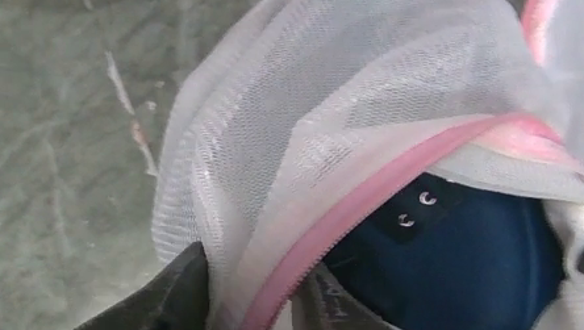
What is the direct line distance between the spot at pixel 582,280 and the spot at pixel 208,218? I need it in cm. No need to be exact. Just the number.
15
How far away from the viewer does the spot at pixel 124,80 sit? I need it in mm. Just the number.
217
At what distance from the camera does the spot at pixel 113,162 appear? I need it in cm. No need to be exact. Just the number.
22
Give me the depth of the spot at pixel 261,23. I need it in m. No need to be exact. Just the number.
0.19
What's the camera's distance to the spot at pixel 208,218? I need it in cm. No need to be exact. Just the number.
15
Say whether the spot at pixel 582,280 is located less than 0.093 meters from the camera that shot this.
no
